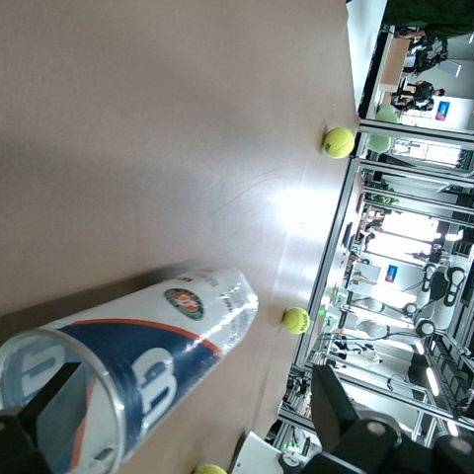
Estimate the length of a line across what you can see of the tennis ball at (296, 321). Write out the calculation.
Real size ≈ 6.6 cm
Endpoints: (296, 307), (296, 333)
Size in pixels = 333 - 307 = 26 px
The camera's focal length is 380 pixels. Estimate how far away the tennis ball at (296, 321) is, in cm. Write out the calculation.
Distance = focal length · real size / size in pixels = 380 · 6.6 / 26 = 96.5 cm
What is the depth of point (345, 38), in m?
0.816
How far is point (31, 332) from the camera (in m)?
0.175
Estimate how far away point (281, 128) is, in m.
0.541
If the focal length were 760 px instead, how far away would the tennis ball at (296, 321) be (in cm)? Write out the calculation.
Distance = focal length · real size / size in pixels = 760 · 6.6 / 26 = 192.9 cm
